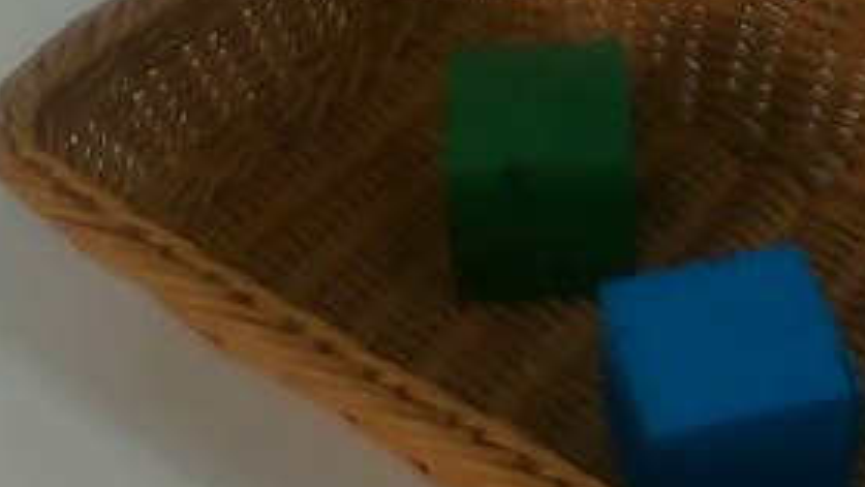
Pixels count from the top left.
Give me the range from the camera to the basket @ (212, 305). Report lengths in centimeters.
About 45.5 cm.
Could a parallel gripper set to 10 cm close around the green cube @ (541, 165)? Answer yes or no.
yes
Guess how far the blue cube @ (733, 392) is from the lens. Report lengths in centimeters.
About 42.9 cm from the camera.
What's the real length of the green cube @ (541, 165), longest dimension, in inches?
2.7 in or so.
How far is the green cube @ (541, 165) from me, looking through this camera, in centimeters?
It's about 48.1 cm away.
